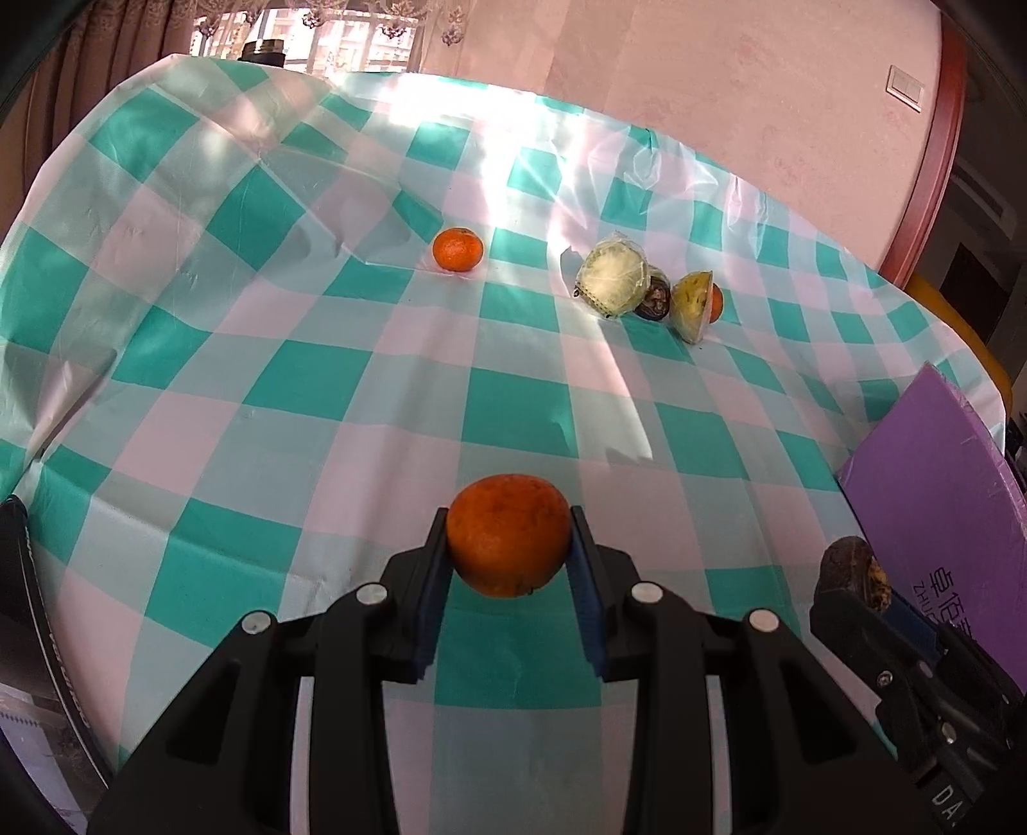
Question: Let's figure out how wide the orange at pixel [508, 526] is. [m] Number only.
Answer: 0.032

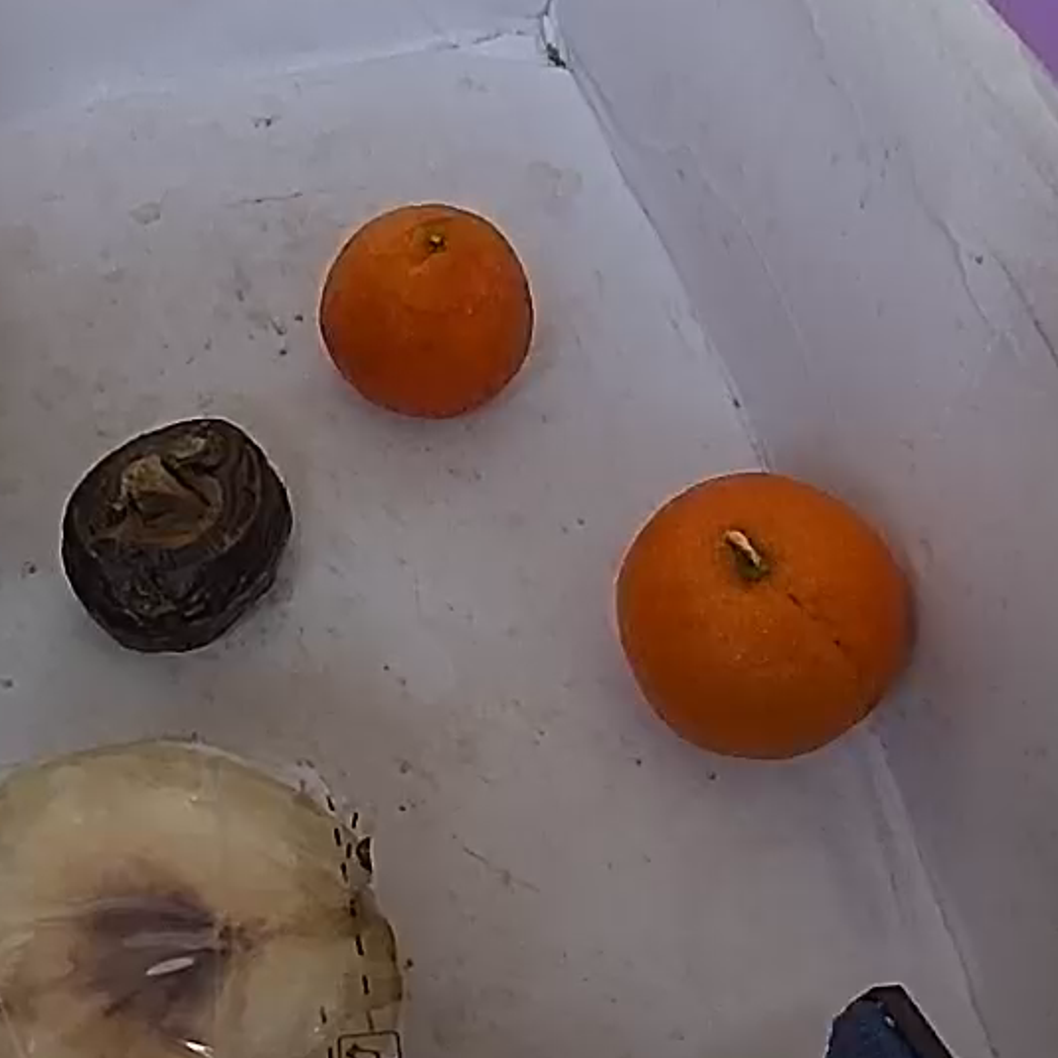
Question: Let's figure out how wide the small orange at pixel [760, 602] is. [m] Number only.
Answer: 0.043

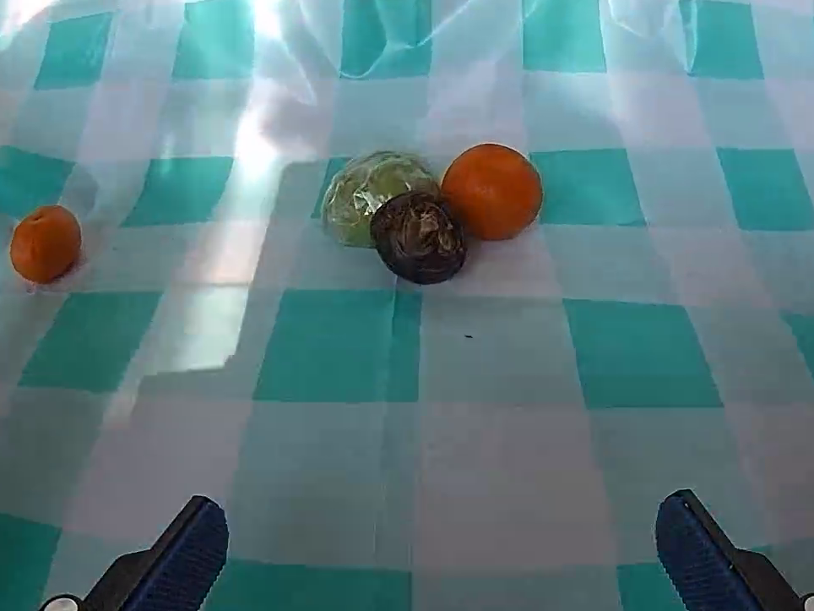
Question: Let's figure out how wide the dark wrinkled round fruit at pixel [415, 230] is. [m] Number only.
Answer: 0.032

